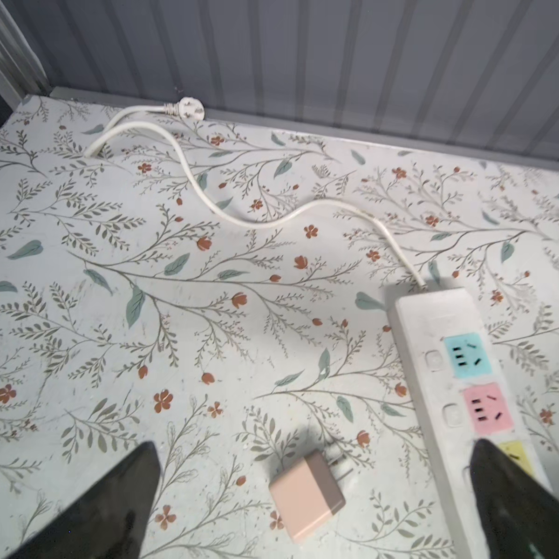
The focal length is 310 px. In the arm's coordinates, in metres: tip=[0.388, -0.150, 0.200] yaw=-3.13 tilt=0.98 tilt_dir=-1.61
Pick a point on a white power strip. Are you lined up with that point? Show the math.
White power strip: pixel (464, 398)
Where the gripper would land if it went straight down: (294, 465)
Gap right in the picture ≈ 0.140 m
Gap up in the picture ≈ 0.044 m
Picture right, in the arm's axes = (cos(yaw), sin(yaw)) = (cos(-3.13), sin(-3.13)) = (-1.000, -0.012)
Picture up, in the arm's axes = (-sin(yaw), cos(yaw)) = (0.012, -1.000)
Move = gap right · picture right + gap up · picture up = 0.140 · (-1.000, -0.012) + 0.044 · (0.012, -1.000) = (-0.139, -0.046) m
Target = tip + move = (0.388, -0.150) + (-0.139, -0.046) = (0.249, -0.196) m
Length of the move = √((-0.139)² + (-0.046)²) = 0.146 m
Lined up (within 0.02 m)? 0.146 ≥ 0.02, so no
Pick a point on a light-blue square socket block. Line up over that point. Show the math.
Light-blue square socket block: pixel (470, 364)
Where the gripper would land if it went straight down: (294, 465)
Gap right in the picture ≈ 0.151 m
Gap up in the picture ≈ 0.071 m
Picture right, in the arm's axes = (cos(yaw), sin(yaw)) = (cos(-3.13), sin(-3.13)) = (-1.000, -0.012)
Picture up, in the arm's axes = (-sin(yaw), cos(yaw)) = (0.012, -1.000)
Move = gap right · picture right + gap up · picture up = 0.151 · (-1.000, -0.012) + 0.071 · (0.012, -1.000) = (-0.150, -0.073) m
Target = tip + move = (0.388, -0.150) + (-0.150, -0.073) = (0.238, -0.223) m
Length of the move = √((-0.150)² + (-0.073)²) = 0.167 m
Lined up before the move (within 0.02 m)? 0.167 ≥ 0.02, so no
